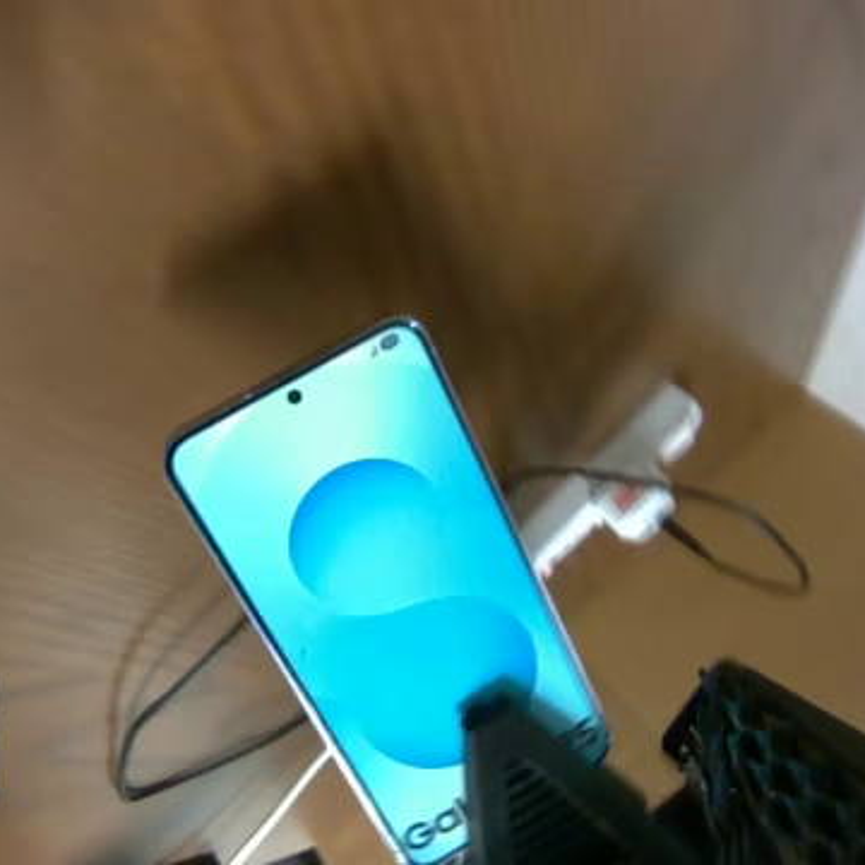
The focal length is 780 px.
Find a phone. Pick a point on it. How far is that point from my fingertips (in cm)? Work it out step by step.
Where the fingertips would meet: at (335, 710), depth ≈ 9.5 cm
Phone: at (327, 472), depth ≈ 18.4 cm
Ahead = object depth − fingertip depth = 18.4 − 9.5 = 8.9 cm
Right of the fingertips ≈ -0.3 cm
Down from the fingertips ≈ -2.5 cm
Straight-line distance = √(ahead² + right² + down²) = √(8.9² + (-0.3)² + (-2.5)²) = 9.2 cm
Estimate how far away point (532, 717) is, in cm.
21.0
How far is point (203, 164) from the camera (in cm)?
18.9
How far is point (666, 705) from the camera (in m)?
0.866
